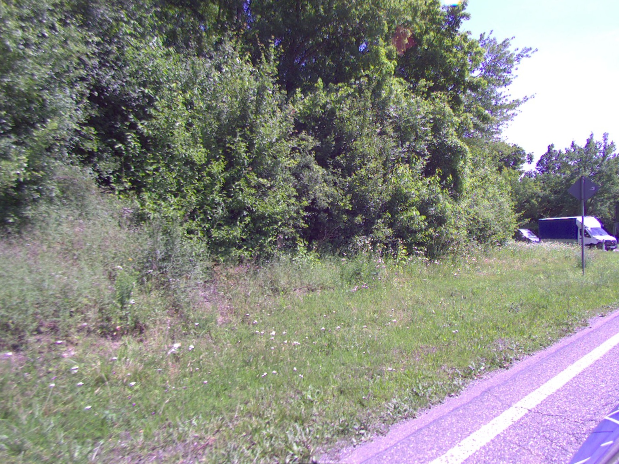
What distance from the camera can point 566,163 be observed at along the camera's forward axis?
59.5 meters

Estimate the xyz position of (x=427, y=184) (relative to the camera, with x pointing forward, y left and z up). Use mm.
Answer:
(13025, -3996, 1551)

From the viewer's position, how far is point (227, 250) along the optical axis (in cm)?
665

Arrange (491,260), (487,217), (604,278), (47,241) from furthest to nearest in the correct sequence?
(487,217) > (491,260) > (604,278) > (47,241)

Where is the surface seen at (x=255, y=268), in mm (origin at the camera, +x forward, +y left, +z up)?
(7235, 1026, -652)

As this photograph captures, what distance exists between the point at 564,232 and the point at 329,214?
3637 centimetres

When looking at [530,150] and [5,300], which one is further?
[530,150]

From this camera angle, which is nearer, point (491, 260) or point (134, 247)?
point (134, 247)

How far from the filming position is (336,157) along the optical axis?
953 cm

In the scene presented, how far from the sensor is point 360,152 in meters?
9.63

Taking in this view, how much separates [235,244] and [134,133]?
9.65 ft

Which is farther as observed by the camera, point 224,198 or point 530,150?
point 530,150

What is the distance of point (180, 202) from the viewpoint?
658cm

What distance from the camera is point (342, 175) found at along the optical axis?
9601 mm

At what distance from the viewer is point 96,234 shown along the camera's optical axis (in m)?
5.55

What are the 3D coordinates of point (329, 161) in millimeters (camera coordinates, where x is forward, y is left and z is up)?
(9575, -512, 1703)

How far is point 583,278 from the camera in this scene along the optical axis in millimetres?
10600

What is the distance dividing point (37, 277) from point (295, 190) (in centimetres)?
539

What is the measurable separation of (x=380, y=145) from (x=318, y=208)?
2523 mm

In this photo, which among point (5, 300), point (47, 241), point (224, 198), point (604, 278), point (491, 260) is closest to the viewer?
point (5, 300)

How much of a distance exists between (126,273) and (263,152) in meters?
3.40

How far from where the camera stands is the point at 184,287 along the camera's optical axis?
5.47 meters

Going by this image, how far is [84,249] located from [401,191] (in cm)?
795
